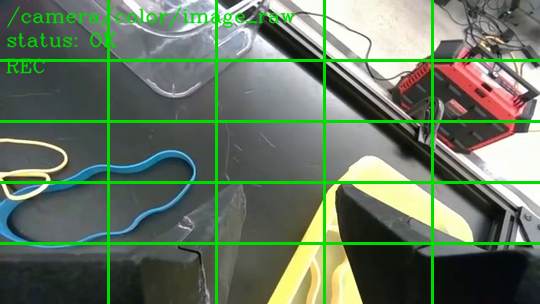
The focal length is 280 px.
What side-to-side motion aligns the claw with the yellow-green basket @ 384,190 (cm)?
10.0 cm right.
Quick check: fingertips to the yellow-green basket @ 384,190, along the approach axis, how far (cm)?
13.6 cm.
